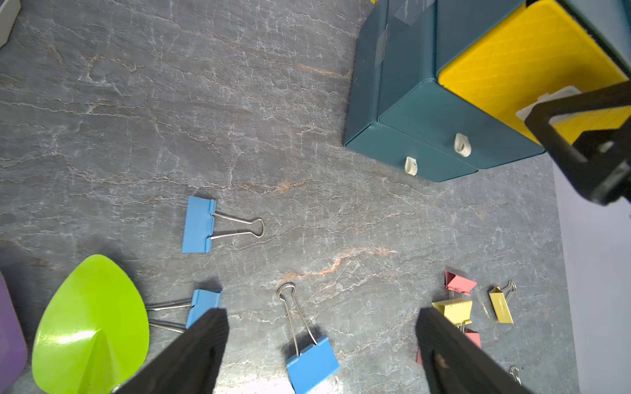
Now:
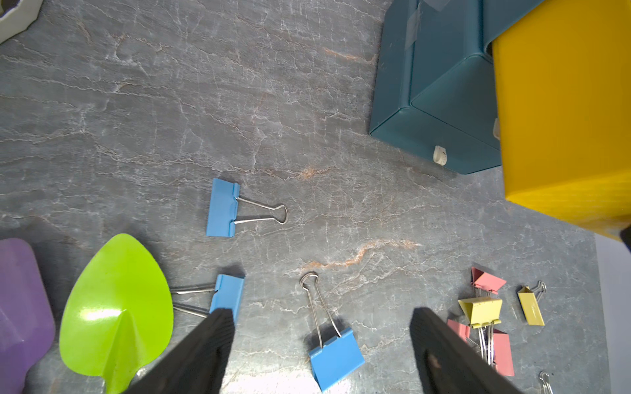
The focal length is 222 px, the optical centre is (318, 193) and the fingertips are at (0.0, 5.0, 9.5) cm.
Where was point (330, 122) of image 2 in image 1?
[306, 136]
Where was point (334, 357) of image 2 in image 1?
[311, 364]
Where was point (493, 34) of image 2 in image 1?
[444, 62]
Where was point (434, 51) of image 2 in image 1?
[397, 73]
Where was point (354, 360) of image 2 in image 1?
[330, 366]
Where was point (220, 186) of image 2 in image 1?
[195, 203]
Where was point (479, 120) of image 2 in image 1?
[442, 134]
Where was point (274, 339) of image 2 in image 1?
[252, 350]
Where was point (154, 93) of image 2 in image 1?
[128, 113]
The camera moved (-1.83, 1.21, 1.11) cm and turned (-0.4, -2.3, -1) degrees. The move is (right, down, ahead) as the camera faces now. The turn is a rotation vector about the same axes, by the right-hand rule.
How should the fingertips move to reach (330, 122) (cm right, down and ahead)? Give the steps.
Match in image 1: (306, 136)
Lens distortion: small
With the camera's turn undone = (306, 136) rotated by (0.4, 2.3, 1) degrees = (316, 134)
Parallax in x = 316 − 330 = -14 px
Pixels from centre = 316 − 318 = -2 px
Depth = (focal length × move right − pixels from centre × move ahead) / parallax = (222 × (-1.83) − (-2) × 1.11) / (-14) = (-406.26 − (-2.22)) / (-14) = -404.04 / (-14) = 28.9 cm
Right of the camera ≈ 1.6 cm
Down from the camera ≈ -8.7 cm
Offset = (right, down, depth) − fingertips = (1.6, -8.7, 28.9) − (0.0, 5.0, 9.5) = (1.6, -13.7, 19.4) cm
If I closed now, would that point be between the fingertips? no
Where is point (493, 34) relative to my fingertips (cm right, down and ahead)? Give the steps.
Match in image 1: (444, 62)
Lens distortion: small
With the camera's turn undone = (444, 62) rotated by (0.4, 2.3, 1) degrees = (459, 59)
Parallax in x = 459 − 493 = -34 px
Pixels from centre = 459 − 318 = 141 px
Depth = (focal length × move right − pixels from centre × move ahead) / parallax = (222 × (-1.83) − 141 × 1.11) / (-34) = (-406.26 − 156.51) / (-34) = -562.77 / (-34) = 16.6 cm
Right of the camera ≈ 13.2 cm
Down from the camera ≈ -11.2 cm
Offset = (right, down, depth) − fingertips = (13.2, -11.2, 16.6) − (0.0, 5.0, 9.5) = (13.2, -16.2, 7.1) cm
If I closed now, would that point be between the fingertips? no
